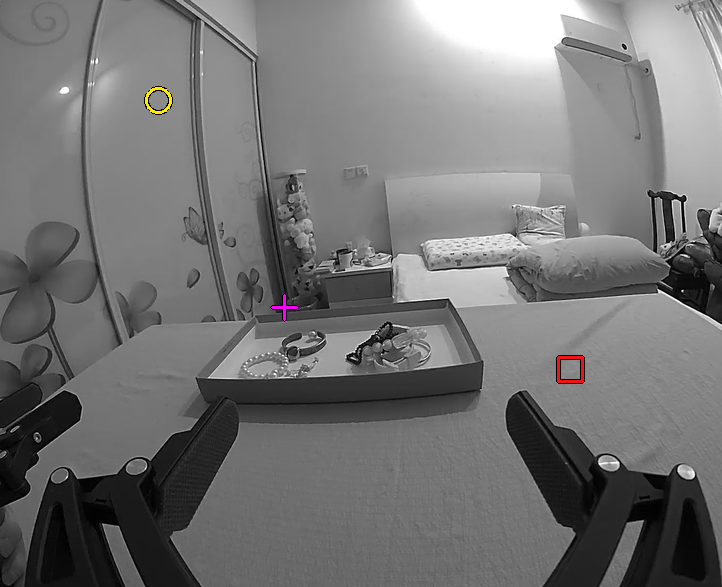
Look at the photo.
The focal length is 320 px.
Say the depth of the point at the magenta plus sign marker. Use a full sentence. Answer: The point at the magenta plus sign marker is at a depth of 2.17 m.
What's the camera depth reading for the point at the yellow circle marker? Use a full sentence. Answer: From the viewpoint of this photo, the point at the yellow circle marker is 1.07 m away.
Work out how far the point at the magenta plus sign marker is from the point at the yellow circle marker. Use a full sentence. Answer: The segment joining the point at the magenta plus sign marker and the point at the yellow circle marker has a length of 1.54 m.
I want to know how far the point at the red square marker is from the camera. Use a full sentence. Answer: The depth of the point at the red square marker is 0.31 m.
